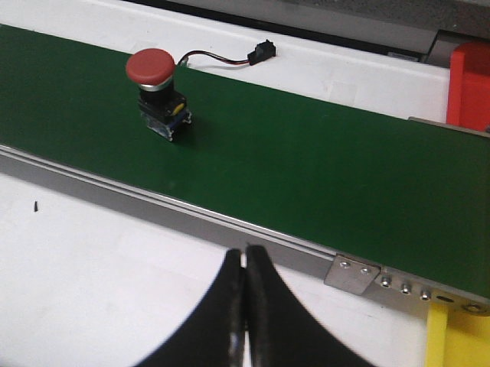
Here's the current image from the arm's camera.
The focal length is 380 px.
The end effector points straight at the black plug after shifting 0.9 inches right and 1.9 inches up.
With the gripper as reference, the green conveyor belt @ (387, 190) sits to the right.
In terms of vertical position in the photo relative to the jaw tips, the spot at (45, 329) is further down.
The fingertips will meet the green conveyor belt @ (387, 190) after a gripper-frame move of 4.5 inches right, 2.0 inches down and 7.5 inches forward.
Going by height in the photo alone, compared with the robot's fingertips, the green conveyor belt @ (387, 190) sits higher.
